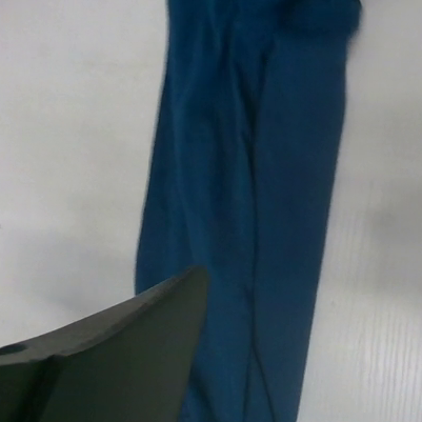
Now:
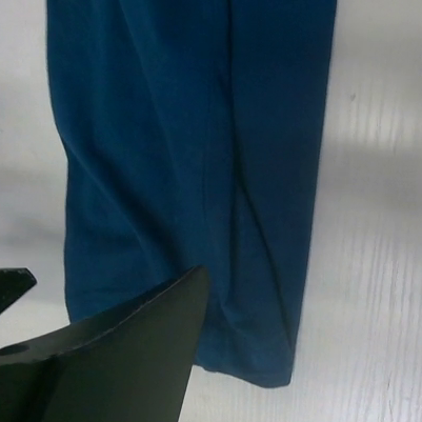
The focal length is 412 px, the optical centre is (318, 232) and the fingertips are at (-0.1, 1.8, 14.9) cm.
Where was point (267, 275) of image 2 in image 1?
[268, 417]
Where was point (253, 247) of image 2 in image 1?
[259, 397]
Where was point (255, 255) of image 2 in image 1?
[260, 402]
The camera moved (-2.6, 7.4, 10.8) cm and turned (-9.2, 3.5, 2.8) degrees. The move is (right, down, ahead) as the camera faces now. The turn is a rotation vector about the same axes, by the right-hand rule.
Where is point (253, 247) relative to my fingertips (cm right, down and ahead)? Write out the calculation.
Same point in image 1: (259, 397)
Lens distortion: small
Without the rotation = (259, 397) rotated by (9.2, -3.5, -2.8) degrees = (243, 329)
Disparity in y = 329 - 247 = 82 px
Pixels from centre = 329 - 232 = 97 px
Depth = (focal length × move down - pixels from centre × move ahead) / disparity = (412 × 7.4 - 97 × 10.8) / 82 = (3048.8 - 1047.6) / 82 = 2001.2 / 82 = 24.4 cm
Right of the camera = (x - centre x) × depth / focal length = (253 - 318) × 24.4 / 412 = -3.8 cm
Down from the camera = (y - centre y) × depth / focal length = (247 - 232) × 24.4 / 412 = 0.9 cm
From the fingertips = (right, down, depth) - fingertips = (-3.8, 0.9, 24.4) - (-0.1, 1.8, 14.9) = (-3.7, -0.9, 9.5) cm
Would the fingertips close on that exact spot? no
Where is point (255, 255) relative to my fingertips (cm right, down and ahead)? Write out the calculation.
Same point in image 1: (260, 402)
Lens distortion: small
Without the rotation = (260, 402) rotated by (9.2, -3.5, -2.8) degrees = (244, 333)
Disparity in y = 333 - 255 = 78 px
Pixels from centre = 333 - 232 = 101 px
Depth = (focal length × move down - pixels from centre × move ahead) / disparity = (412 × 7.4 - 101 × 10.8) / 78 = (3048.8 - 1090.8) / 78 = 1958 / 78 = 25.1 cm
Right of the camera = (x - centre x) × depth / focal length = (255 - 318) × 25.1 / 412 = -3.8 cm
Down from the camera = (y - centre y) × depth / focal length = (255 - 232) × 25.1 / 412 = 1.4 cm
From the fingertips = (right, down, depth) - fingertips = (-3.8, 1.4, 25.1) - (-0.1, 1.8, 14.9) = (-3.7, -0.4, 10.2) cm
Would the fingertips close on that exact spot? no
